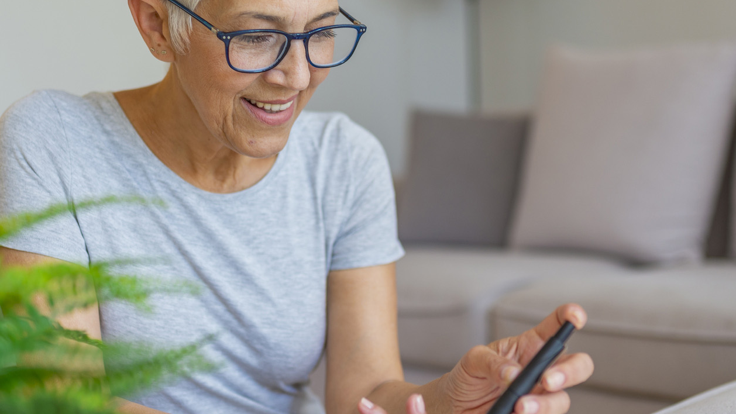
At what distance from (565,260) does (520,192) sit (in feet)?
1.07

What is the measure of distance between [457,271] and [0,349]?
1815mm

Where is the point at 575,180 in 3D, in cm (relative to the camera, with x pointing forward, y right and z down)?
(243, 53, -7)

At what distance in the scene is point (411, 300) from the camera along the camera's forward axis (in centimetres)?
209

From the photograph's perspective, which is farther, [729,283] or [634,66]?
[634,66]

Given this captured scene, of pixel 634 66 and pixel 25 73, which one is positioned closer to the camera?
pixel 634 66

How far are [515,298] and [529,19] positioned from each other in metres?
2.03

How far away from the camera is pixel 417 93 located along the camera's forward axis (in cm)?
405

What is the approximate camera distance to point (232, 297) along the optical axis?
1.03 metres

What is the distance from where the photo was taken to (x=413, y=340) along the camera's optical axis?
2.09m

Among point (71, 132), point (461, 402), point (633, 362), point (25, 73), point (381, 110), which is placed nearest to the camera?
point (461, 402)

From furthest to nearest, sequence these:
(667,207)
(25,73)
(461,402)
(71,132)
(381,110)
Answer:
(381,110), (25,73), (667,207), (71,132), (461,402)

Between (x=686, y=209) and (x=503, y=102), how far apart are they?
1.67 meters

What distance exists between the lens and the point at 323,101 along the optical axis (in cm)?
373

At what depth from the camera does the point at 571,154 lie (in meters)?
2.46

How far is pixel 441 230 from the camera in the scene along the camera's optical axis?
270 centimetres

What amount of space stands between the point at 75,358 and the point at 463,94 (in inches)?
150

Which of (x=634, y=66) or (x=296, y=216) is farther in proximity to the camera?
(x=634, y=66)

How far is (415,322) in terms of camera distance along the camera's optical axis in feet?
6.84

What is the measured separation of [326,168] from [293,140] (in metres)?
0.05

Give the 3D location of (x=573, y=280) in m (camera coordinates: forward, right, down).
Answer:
(2.04, 0.44, 0.16)

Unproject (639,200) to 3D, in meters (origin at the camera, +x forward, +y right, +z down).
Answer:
(2.33, 0.67, -0.02)

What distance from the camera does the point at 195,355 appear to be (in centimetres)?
47
